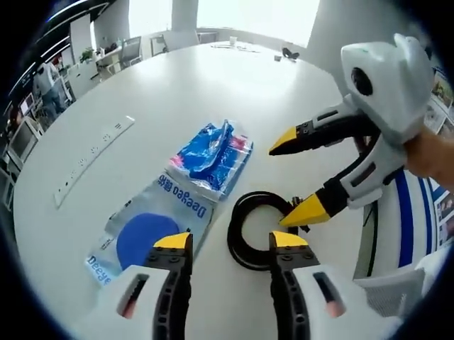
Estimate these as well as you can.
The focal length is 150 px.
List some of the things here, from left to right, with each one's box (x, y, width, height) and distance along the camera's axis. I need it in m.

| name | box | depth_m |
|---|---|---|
| blue round disc | [116, 213, 63, 57] | 0.152 |
| blue plastic package | [171, 120, 82, 79] | 0.231 |
| small black object | [227, 191, 71, 80] | 0.170 |
| small black object | [282, 47, 17, 13] | 1.028 |

